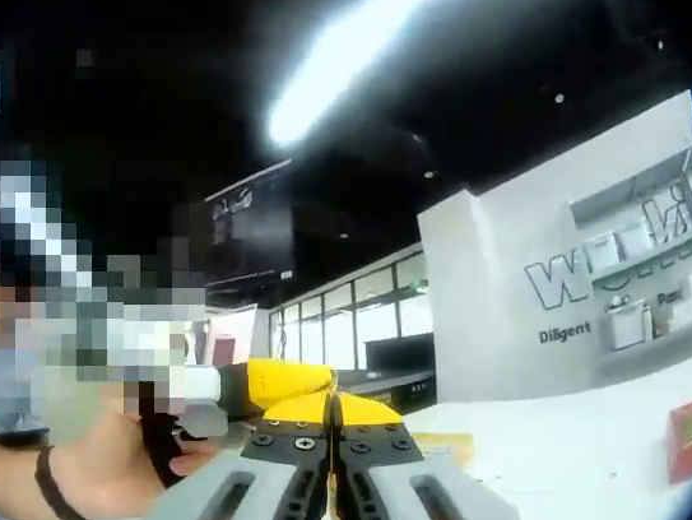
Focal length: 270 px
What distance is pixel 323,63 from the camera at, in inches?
That's 51.5 in.
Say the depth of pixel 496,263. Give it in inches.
Somewhere near 95.0 in.
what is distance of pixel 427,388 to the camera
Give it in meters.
Roughly 2.617 m from the viewpoint.
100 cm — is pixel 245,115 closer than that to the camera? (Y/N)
N.
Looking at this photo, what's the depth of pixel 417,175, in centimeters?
I'd estimate 259.5 cm.
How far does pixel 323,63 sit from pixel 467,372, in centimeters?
approx 283.8 cm
